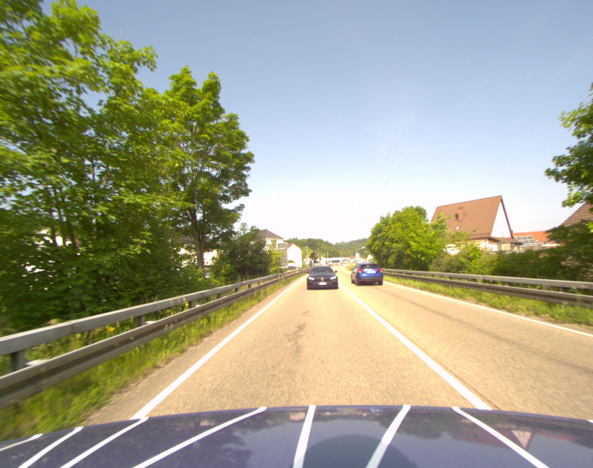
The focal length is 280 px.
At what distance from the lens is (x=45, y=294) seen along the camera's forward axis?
5671 millimetres

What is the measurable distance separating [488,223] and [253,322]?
1628 inches

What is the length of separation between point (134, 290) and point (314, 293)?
31.4 ft

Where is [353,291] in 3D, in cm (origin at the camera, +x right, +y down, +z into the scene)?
(330, 329, 1544)

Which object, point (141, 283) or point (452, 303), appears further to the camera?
point (452, 303)

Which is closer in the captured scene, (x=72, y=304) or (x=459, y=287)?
(x=72, y=304)

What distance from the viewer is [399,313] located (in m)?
8.39

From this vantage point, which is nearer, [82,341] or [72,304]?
[82,341]

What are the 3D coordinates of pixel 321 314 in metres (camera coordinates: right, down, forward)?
(0.85, 2.65, 8.89)

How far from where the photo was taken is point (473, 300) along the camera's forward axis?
9.92 metres

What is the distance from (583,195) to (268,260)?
659 inches

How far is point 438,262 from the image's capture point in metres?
17.8

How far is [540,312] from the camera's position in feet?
21.9

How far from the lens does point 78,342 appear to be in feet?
11.9

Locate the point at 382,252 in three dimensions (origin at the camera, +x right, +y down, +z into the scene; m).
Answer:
(10.17, 2.15, 31.98)

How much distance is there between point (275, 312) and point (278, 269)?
1853 cm

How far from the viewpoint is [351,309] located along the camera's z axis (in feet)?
31.7

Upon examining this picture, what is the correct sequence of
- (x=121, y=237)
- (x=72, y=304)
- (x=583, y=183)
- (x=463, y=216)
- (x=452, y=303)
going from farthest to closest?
(x=463, y=216) > (x=452, y=303) > (x=583, y=183) > (x=121, y=237) > (x=72, y=304)

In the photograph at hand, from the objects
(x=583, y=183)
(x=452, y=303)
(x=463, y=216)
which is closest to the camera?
(x=583, y=183)

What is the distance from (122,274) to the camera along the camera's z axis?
6.63 meters

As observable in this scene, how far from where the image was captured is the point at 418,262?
69.8 ft

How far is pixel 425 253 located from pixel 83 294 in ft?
60.5

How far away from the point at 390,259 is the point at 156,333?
25.4 metres
